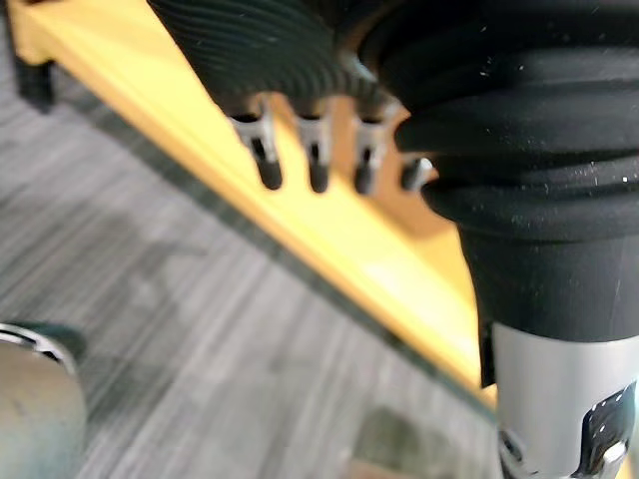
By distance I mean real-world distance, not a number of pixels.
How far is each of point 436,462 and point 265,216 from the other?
790 mm

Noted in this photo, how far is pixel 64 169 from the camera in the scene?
492 millimetres

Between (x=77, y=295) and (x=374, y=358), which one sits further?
(x=374, y=358)

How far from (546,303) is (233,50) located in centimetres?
9.9

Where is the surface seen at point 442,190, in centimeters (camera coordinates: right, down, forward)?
(2.7, -1.4, 7.2)

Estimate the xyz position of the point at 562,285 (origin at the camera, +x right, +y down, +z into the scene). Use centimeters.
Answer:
(4.9, 0.8, 6.3)

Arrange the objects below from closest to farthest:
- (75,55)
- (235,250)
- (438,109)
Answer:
(438,109), (75,55), (235,250)

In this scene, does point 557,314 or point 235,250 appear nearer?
point 557,314

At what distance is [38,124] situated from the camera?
48.4 cm

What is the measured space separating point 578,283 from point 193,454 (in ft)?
1.98

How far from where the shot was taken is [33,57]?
16.06 inches

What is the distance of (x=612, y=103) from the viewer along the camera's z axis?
0.05 m

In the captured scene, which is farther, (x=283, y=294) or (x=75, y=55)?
(x=283, y=294)

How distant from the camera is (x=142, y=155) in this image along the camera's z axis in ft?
1.87

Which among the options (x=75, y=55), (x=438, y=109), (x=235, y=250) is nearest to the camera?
(x=438, y=109)

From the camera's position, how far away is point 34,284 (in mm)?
431

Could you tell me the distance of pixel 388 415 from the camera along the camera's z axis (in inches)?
29.19

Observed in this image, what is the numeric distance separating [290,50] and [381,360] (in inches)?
31.22

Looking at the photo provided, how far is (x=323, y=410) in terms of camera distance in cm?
64.4

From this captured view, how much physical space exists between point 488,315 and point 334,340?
663mm

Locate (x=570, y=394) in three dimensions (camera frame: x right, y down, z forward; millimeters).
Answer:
(58, 35, 72)

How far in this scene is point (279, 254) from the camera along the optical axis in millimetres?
687

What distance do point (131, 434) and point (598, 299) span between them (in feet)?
1.93
